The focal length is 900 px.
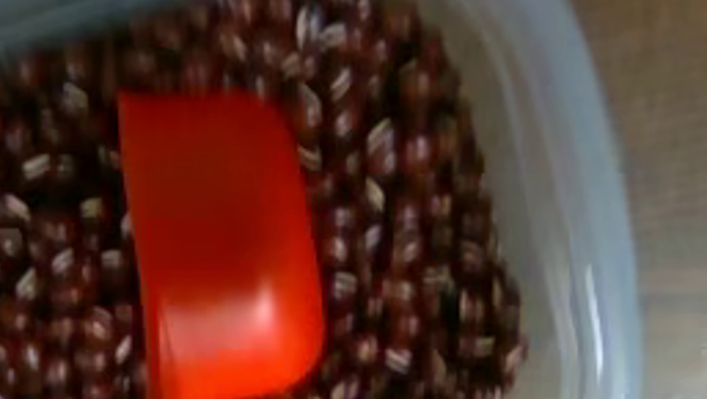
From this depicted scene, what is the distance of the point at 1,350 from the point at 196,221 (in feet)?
0.158

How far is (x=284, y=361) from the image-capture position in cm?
14.4

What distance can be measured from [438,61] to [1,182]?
0.077m

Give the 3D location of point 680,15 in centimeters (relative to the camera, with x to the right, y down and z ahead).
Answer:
(6.5, -3.6, 19.9)

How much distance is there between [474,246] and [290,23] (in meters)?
0.049

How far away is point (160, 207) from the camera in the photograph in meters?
0.137

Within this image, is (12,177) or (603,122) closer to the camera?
(603,122)

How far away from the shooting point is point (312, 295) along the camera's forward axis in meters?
0.144

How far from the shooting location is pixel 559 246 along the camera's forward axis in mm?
135

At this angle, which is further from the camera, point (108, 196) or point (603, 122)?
point (108, 196)

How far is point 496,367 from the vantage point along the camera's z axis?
0.159m

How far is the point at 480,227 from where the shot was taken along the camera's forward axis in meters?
0.158

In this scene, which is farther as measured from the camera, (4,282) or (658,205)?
(658,205)

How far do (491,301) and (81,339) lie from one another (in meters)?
0.072

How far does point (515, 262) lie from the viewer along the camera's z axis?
155 mm

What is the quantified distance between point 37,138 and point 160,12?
30 mm

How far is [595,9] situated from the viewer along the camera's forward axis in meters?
0.199

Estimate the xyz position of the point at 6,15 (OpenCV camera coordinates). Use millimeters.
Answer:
(-52, -28, 131)

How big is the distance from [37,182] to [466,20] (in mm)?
75

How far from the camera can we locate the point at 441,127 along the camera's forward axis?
0.505 feet

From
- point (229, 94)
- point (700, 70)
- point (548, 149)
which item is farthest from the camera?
point (700, 70)

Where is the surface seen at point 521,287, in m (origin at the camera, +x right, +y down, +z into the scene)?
(0.027, 0.015, 0.155)

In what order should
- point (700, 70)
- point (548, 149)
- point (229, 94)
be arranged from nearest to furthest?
1. point (548, 149)
2. point (229, 94)
3. point (700, 70)
